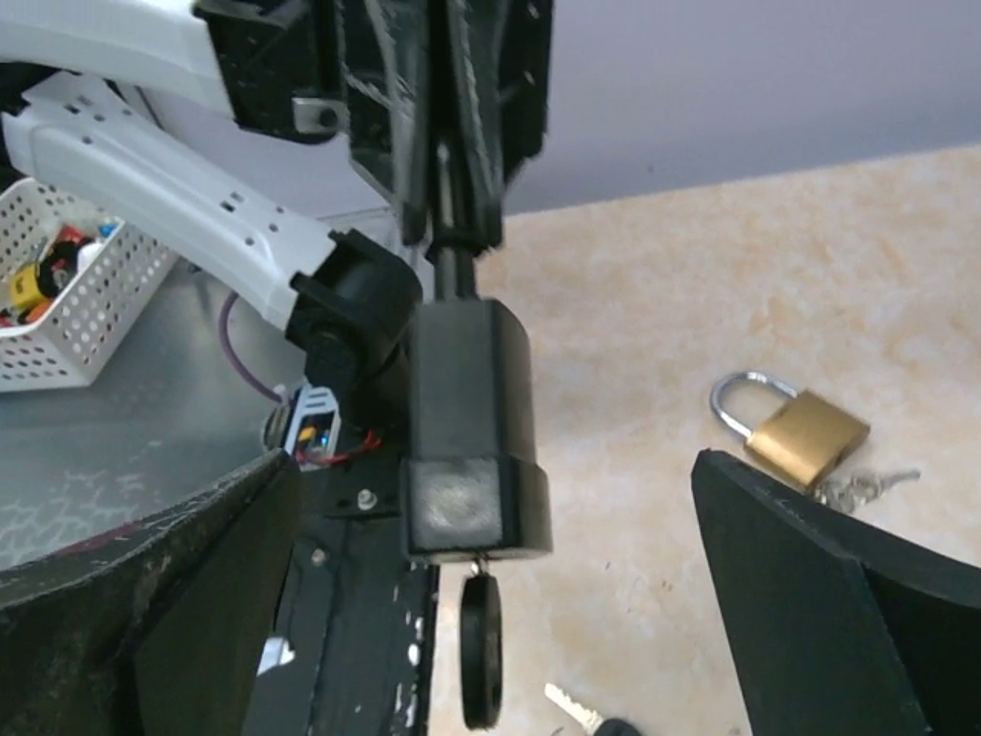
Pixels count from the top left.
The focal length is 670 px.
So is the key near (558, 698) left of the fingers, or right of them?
right
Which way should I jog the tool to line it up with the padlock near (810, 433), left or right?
right
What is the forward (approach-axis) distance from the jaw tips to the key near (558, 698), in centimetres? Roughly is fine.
2
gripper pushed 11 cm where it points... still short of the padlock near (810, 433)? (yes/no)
yes
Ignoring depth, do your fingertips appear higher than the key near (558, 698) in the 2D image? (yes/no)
yes
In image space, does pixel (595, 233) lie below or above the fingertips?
above
